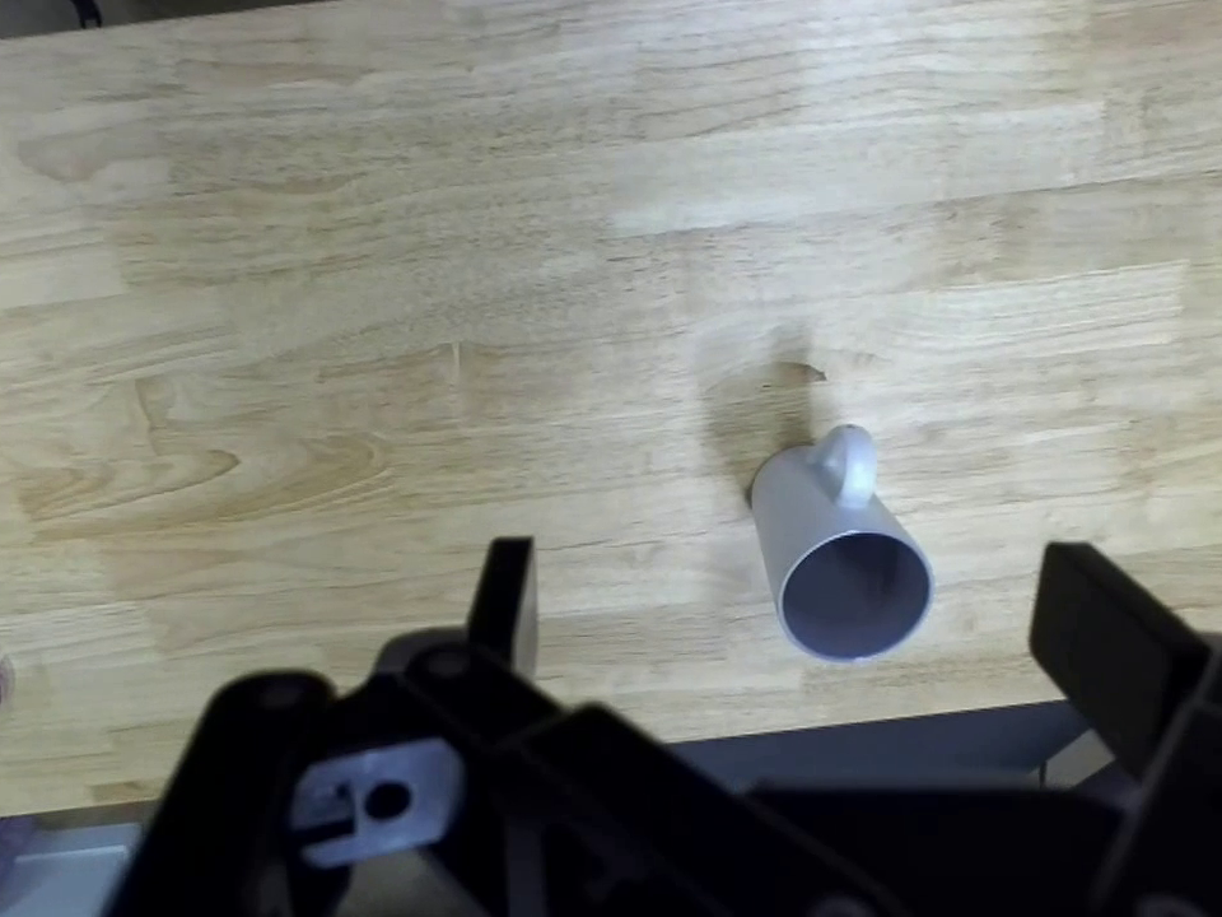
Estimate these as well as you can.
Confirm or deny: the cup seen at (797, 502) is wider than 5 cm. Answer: yes
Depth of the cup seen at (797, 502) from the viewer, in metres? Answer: Maybe 0.533 m.
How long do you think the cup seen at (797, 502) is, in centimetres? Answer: 13.7 cm or so.
